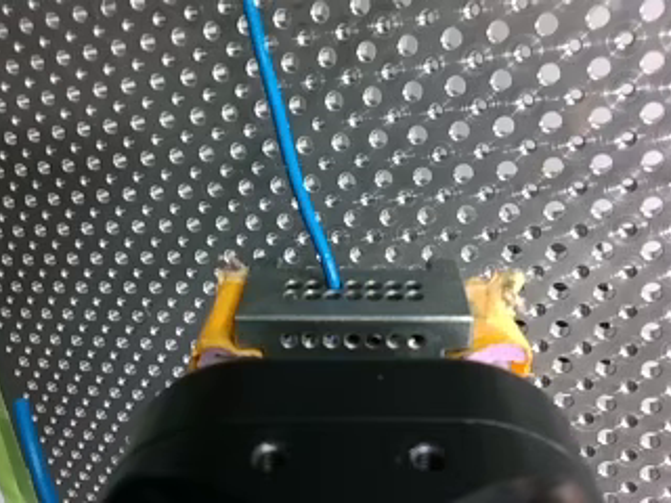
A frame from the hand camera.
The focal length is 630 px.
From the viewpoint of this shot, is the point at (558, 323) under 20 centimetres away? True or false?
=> False
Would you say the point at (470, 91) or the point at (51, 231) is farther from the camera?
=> The point at (51, 231)
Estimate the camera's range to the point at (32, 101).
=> 38.1 centimetres
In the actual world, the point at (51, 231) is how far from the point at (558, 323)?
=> 31.7 centimetres
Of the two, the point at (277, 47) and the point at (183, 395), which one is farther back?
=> The point at (277, 47)
